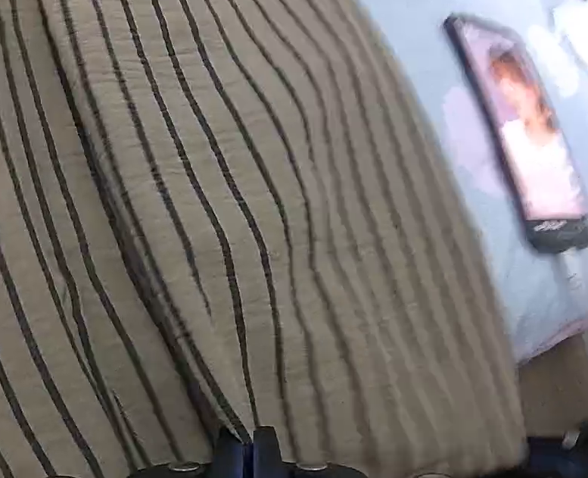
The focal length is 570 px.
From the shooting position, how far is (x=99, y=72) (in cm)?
16.1

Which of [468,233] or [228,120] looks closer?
[228,120]

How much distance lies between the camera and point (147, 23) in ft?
0.58

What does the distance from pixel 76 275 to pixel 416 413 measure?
114mm

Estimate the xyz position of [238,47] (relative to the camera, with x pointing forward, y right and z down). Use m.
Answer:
(0.193, -0.019, -0.069)

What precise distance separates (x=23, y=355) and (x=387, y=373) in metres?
0.11

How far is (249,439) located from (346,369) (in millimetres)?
51

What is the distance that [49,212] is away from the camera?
14.5 centimetres

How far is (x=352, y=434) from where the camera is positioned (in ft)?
0.53

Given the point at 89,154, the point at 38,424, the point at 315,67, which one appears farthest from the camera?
the point at 315,67

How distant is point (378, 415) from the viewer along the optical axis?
0.548ft

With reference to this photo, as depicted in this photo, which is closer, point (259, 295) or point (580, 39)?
point (259, 295)

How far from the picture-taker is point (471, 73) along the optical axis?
12.11 inches

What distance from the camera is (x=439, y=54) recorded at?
30.1 centimetres

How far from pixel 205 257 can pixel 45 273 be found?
45 mm

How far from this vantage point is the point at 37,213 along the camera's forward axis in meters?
0.14

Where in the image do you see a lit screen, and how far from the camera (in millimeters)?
[527, 134], 312 millimeters

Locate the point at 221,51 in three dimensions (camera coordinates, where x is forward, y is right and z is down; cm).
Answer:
(18.9, -2.4, -6.6)
